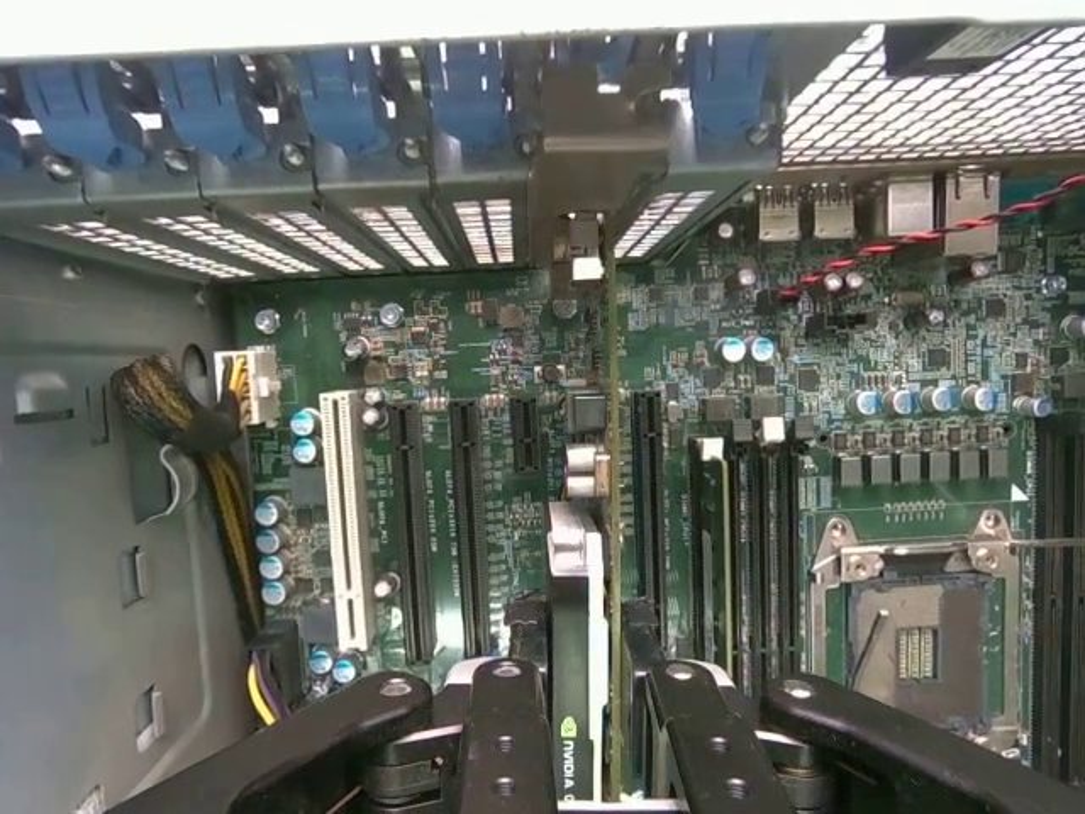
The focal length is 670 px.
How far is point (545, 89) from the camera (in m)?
0.111
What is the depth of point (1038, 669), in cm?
24.0
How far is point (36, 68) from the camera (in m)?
0.097
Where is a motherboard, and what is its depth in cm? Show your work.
Position in the image: (831, 475)
Edges: (253, 472), (1056, 480)
Size in pixels = √((1056 − 253)² + (480 − 472)²) = 803 px
Actual size ≈ 28.1 cm
Distance from the camera = focal length × actual size ÷ size in pixels = 670 × 28.1 ÷ 803 = 23.4 cm
